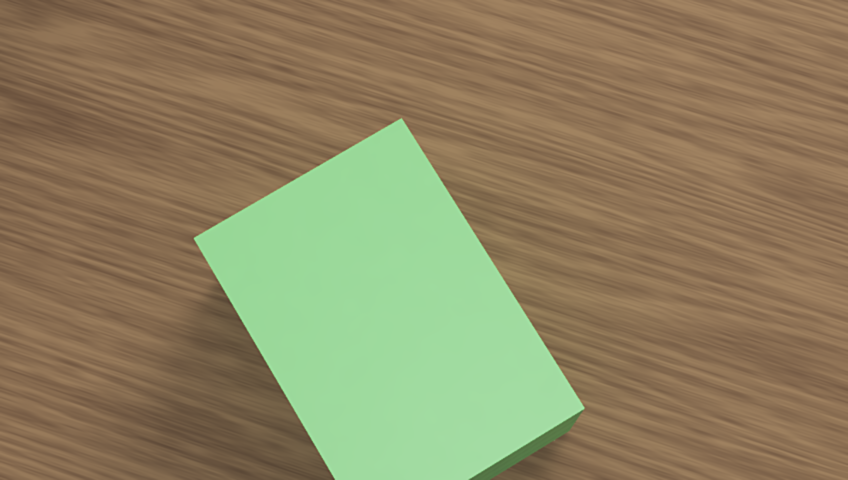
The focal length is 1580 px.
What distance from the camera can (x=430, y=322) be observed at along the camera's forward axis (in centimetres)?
33.1

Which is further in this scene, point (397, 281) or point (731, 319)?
point (731, 319)

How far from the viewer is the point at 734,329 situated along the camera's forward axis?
369 mm

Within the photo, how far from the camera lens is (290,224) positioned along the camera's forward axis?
336mm

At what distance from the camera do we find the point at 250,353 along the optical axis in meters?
0.37

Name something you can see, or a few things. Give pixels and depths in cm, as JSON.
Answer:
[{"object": "block", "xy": [390, 321], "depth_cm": 33.1}]

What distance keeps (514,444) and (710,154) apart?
0.10 metres

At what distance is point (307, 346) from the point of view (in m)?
0.33

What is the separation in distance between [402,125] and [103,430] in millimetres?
101

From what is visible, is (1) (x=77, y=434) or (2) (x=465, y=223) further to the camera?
(1) (x=77, y=434)

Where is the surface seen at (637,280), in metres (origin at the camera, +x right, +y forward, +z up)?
(0.050, 0.372, -0.010)

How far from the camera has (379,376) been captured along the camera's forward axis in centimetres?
32.8

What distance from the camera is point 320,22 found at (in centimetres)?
38.8

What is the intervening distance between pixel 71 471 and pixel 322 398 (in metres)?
0.07

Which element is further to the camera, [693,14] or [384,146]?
[693,14]

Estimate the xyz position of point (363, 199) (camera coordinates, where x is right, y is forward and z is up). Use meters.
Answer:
(-0.013, 0.337, 0.009)

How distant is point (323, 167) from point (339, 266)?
0.87 inches

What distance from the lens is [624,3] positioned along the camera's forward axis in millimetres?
389
